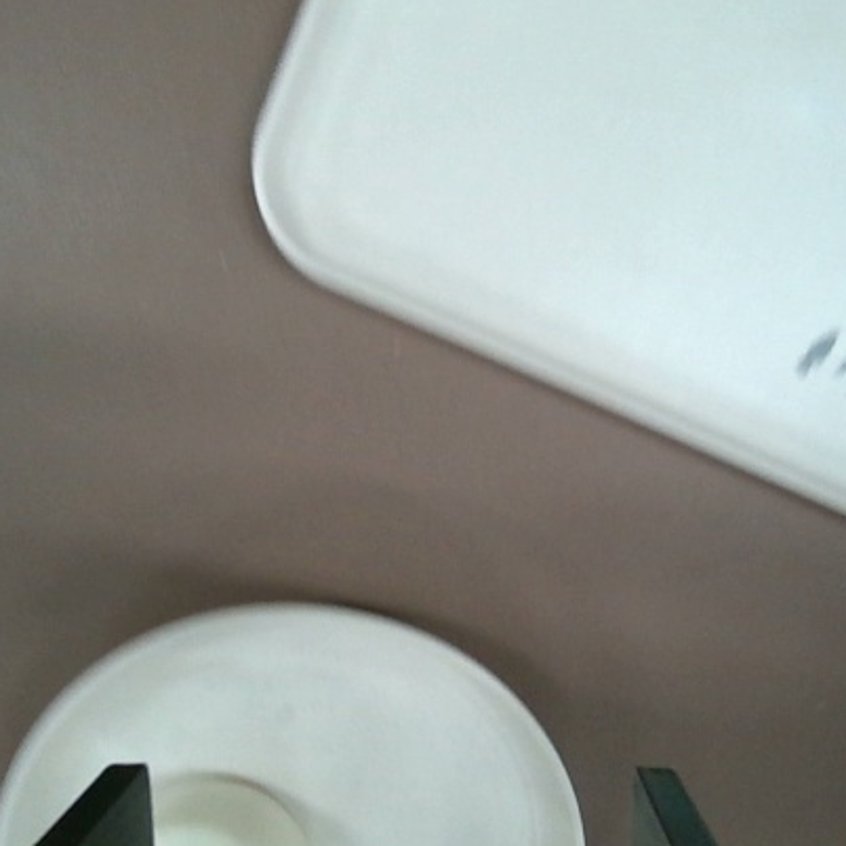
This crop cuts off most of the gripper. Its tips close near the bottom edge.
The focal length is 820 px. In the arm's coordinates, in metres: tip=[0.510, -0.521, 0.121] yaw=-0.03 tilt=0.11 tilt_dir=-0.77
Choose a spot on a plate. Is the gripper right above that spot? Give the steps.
Plate: pixel (394, 731)
Where the gripper would land: (384, 637)
Error right in the image ≈ 0.002 m
Error up in the image ≈ -0.037 m
Image right, in the arm's axes = (cos(yaw), sin(yaw)) = (cos(-0.03), sin(-0.03)) = (1.000, -0.030)
Image up, in the arm's axes = (-sin(yaw), cos(yaw)) = (0.030, 1.000)
Move = error right · image right + error up · image up = 0.002 · (1.000, -0.030) + (-0.037) · (0.030, 1.000) = (0.001, -0.037) m
New position = tip + move = (0.510, -0.521) + (0.001, -0.037) = (0.511, -0.558) m
Length of the move = √(0.001² + (-0.037)²) = 0.037 m
Lined up (within 0.02 m)? 0.037 ≥ 0.02, so no
